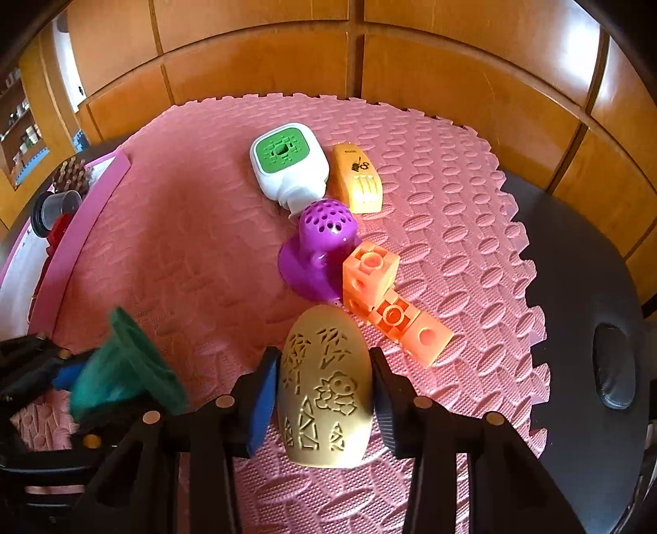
<question>which one is more distant the spot at 155,187 or the spot at 363,225
Answer in a sentence.</question>
<answer>The spot at 155,187 is the farther one.</answer>
<question>Would you say the spot at 417,367 is behind the spot at 285,385, depth-wise, from the camera's view?</question>
<answer>yes</answer>
<question>Estimate how far the spot at 480,341 lies from the spot at 417,367 in the physical scene. (Unit: centimetres) Tell me briefly.</question>
<answer>Estimated: 4.8 cm.</answer>
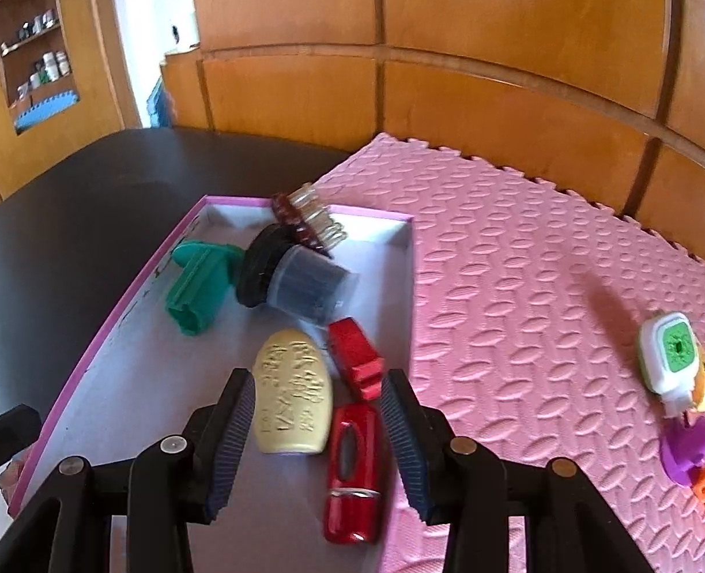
<question>which one is more distant the spot at 592,91 or the spot at 174,99
Answer in a sentence.</question>
<answer>The spot at 174,99 is the farther one.</answer>
<question>Would you say the spot at 154,296 is behind the spot at 100,127, depth-wise, from the camera's view?</question>
<answer>no</answer>
<question>Estimate how far the spot at 594,290 lies from the spot at 100,127 in the physical scene. (Unit: centimetres) Tell me briefly.</question>
<answer>Estimated: 210.0 cm.</answer>
